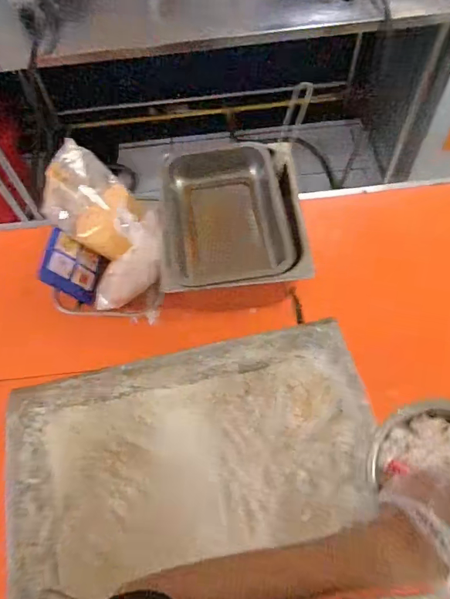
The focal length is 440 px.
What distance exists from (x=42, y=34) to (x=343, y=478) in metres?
1.40

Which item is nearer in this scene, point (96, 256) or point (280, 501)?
point (280, 501)

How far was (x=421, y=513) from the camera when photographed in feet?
1.32

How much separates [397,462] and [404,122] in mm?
1496

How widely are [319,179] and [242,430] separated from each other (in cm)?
172.3

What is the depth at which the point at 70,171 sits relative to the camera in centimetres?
83.0

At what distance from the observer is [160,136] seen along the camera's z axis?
1.98 metres

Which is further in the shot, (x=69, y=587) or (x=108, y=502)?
(x=108, y=502)

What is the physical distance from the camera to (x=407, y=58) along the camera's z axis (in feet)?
5.07

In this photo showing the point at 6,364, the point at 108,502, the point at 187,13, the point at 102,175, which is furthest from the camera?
the point at 187,13

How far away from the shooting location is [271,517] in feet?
2.25

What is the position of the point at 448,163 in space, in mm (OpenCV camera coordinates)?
(833, -510, 1645)

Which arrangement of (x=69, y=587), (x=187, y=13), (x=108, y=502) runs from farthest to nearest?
1. (x=187, y=13)
2. (x=108, y=502)
3. (x=69, y=587)

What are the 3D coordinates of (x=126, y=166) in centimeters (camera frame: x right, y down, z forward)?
(-44.5, -60.1, 199.9)

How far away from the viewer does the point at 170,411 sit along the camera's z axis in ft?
2.58

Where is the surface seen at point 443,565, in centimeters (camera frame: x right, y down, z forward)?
(19.3, 23.5, 38.7)

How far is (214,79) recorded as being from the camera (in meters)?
1.80

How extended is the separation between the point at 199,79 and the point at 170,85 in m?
0.12

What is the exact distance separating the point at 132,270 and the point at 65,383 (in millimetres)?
222

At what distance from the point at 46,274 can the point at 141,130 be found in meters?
1.30

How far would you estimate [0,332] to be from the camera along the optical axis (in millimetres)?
1078

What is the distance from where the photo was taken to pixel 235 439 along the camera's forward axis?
29.66 inches

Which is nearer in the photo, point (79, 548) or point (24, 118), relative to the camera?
point (79, 548)
